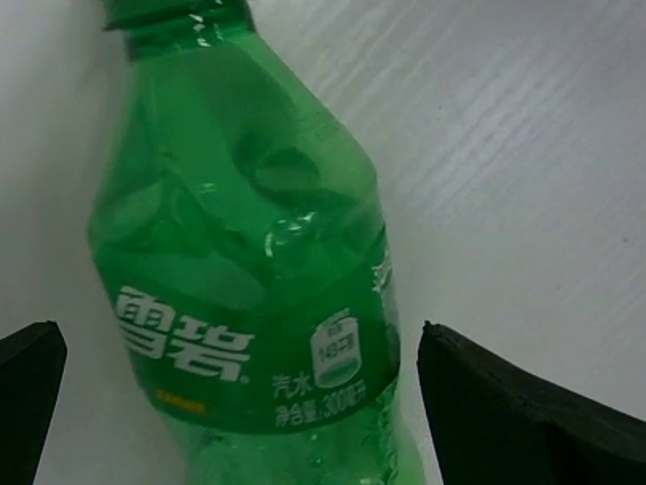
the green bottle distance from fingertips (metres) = 0.04
